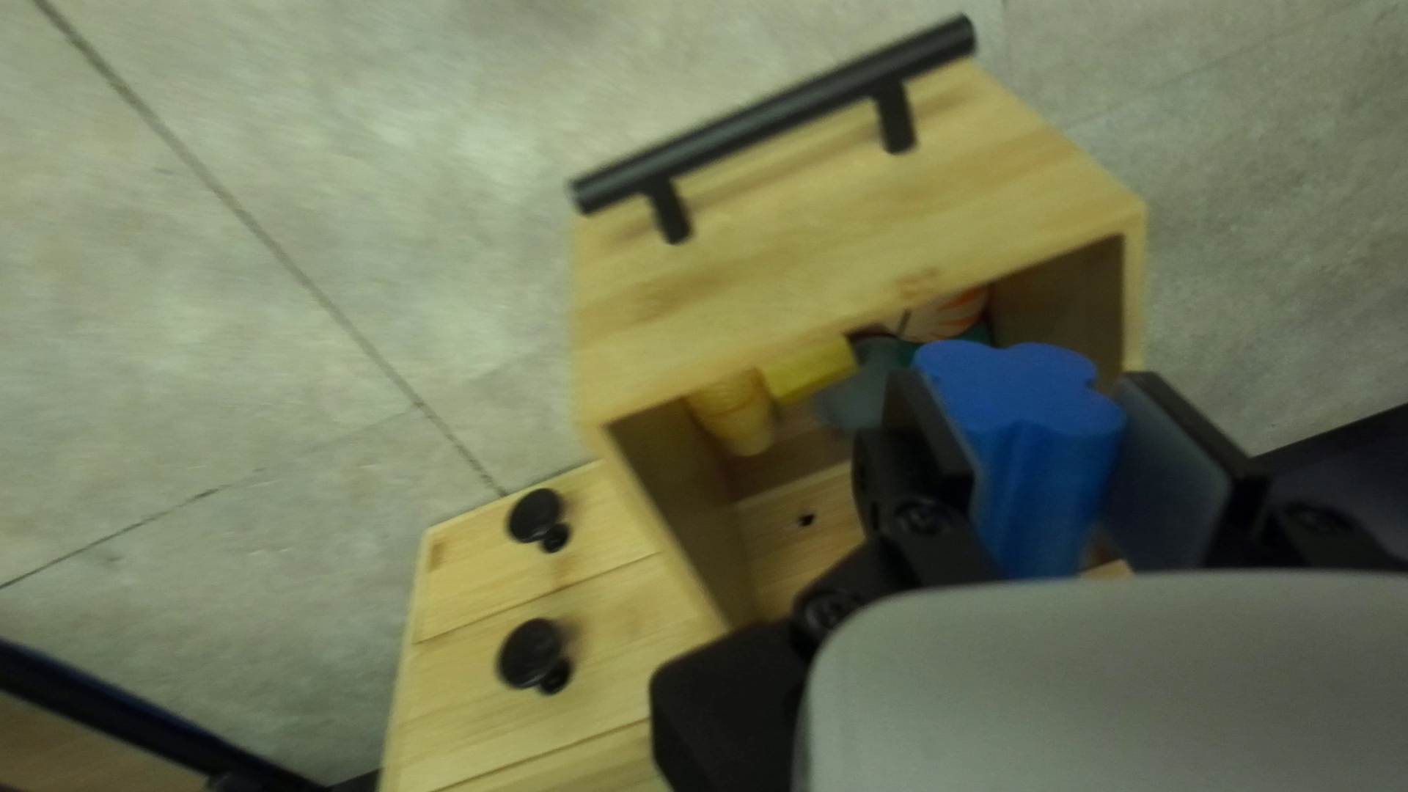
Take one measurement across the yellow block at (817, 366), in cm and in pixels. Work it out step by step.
Actual span ≈ 4.0 cm
Endpoints: (768, 391), (850, 350)
Span in pixels = √((850 − 768)² + (391 − 350)²) = 92 px
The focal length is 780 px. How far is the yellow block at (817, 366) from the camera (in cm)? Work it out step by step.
Depth = focal length × actual span ÷ span in pixels = 780 × 4.0 ÷ 92 = 33.9 cm
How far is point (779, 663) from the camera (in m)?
0.100
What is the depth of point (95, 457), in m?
0.381
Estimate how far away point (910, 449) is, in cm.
13.9
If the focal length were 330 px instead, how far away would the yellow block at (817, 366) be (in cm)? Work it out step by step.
Depth = focal length × actual span ÷ span in pixels = 330 × 4.0 ÷ 92 = 14.3 cm
